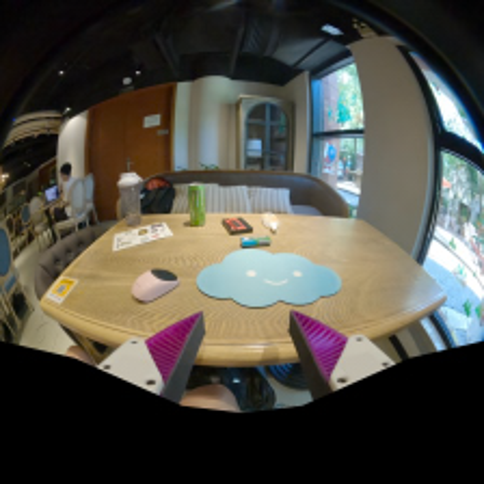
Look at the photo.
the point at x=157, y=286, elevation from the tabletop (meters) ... 0.024
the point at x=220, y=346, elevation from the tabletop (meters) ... 0.000
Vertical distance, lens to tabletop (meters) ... 0.256
